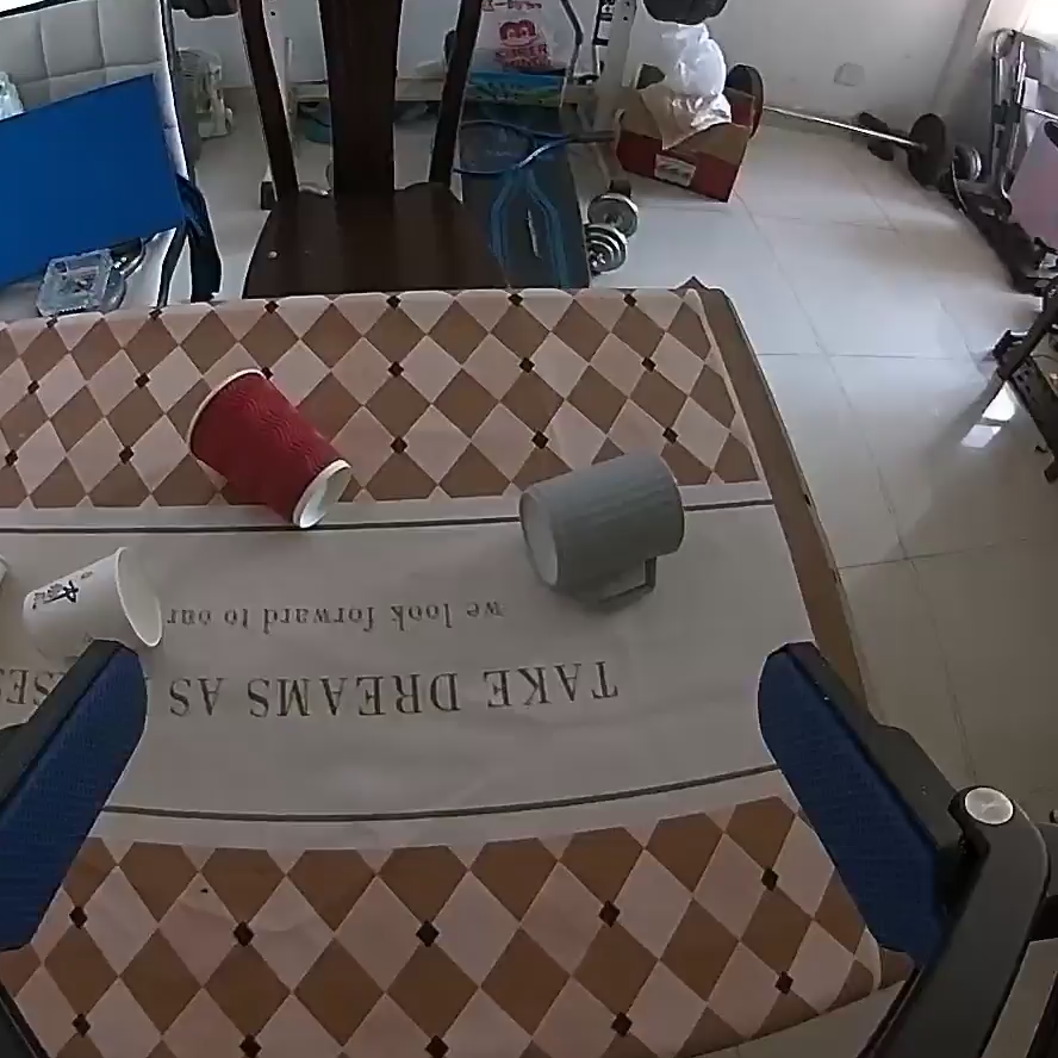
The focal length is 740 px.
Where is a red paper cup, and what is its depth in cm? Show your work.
Position in the image: (249, 430)
Opposite edges: (209, 397), (329, 507)
Size in the image = √((329 - 209)² + (507 - 397)²) = 163 px
True size ≈ 13.1 cm
Depth = focal length × true size / size in the image = 740 × 13.1 / 163 = 59.5 cm
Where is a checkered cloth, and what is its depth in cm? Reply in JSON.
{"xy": [527, 963], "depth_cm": 39.3}
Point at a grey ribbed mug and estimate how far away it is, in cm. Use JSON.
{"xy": [599, 528], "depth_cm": 50.9}
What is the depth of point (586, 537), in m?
0.51
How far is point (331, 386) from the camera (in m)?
0.67
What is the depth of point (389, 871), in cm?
43.0
